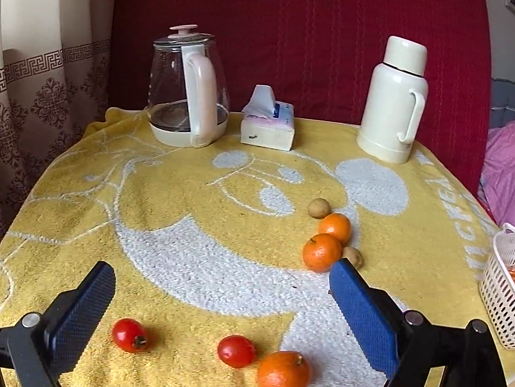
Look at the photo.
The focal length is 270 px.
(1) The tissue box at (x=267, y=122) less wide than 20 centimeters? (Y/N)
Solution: Y
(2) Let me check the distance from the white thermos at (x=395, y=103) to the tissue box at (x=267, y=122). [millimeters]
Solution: 248
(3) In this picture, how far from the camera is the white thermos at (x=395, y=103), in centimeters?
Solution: 40.2
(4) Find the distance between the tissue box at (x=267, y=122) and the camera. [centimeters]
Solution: 45.1
